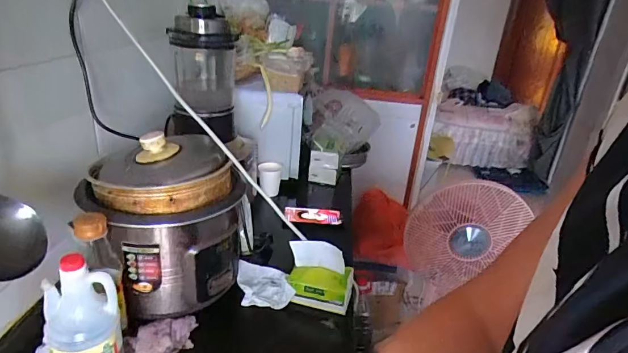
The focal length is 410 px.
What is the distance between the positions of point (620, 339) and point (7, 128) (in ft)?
2.31

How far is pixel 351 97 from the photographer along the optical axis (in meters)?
1.36

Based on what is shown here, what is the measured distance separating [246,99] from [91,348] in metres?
0.73

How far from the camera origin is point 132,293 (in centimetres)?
64.7

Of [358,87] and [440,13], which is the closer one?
[440,13]

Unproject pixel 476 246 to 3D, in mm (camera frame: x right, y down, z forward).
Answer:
(450, 193, 1125)

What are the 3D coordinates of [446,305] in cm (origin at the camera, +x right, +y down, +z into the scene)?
(12.1, 11.8, 37.1)

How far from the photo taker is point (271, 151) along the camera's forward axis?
1.13 m

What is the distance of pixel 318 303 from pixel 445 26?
40.11 inches

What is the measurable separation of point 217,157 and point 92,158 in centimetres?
21.8

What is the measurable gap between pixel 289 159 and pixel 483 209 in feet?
1.79

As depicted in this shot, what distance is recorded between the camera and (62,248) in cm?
64.3

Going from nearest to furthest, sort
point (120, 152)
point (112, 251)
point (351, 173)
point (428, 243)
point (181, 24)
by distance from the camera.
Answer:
point (112, 251) < point (120, 152) < point (181, 24) < point (428, 243) < point (351, 173)

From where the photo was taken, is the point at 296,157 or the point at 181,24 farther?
the point at 296,157

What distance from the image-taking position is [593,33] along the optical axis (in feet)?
7.41

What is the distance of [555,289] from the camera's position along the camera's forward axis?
24.2cm

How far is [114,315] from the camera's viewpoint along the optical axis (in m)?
0.54

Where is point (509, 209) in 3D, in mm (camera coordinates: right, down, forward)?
(515, 88, 1071)

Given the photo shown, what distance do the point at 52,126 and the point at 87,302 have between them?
289 mm

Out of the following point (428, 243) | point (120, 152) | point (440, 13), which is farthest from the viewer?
point (440, 13)

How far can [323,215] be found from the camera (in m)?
1.07

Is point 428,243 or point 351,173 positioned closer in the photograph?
point 428,243
